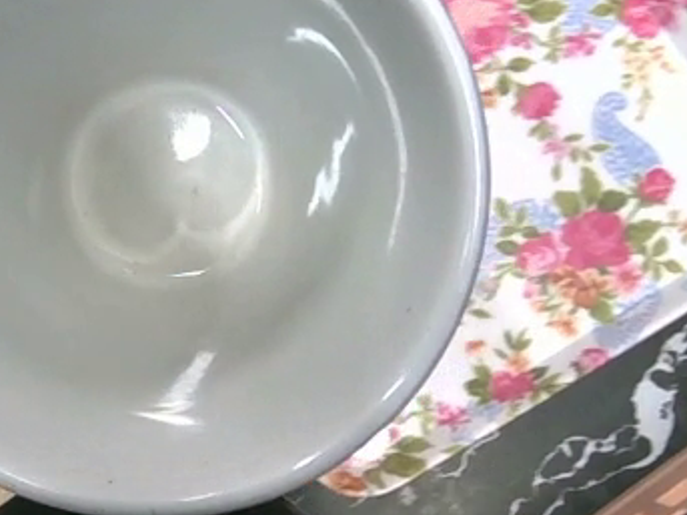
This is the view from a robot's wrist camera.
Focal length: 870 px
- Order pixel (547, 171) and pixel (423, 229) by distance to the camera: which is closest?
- pixel (423, 229)
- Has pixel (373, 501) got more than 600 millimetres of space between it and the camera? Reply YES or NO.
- NO
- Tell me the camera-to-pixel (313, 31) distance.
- 100 millimetres
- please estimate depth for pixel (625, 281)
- 344 millimetres
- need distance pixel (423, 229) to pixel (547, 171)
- 262 millimetres
